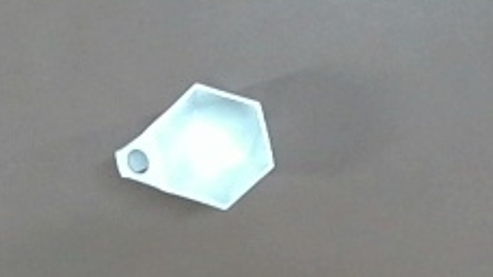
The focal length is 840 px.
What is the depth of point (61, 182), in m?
0.680
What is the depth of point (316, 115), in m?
0.669
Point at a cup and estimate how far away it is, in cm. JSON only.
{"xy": [197, 148], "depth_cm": 62.6}
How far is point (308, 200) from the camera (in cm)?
67.5
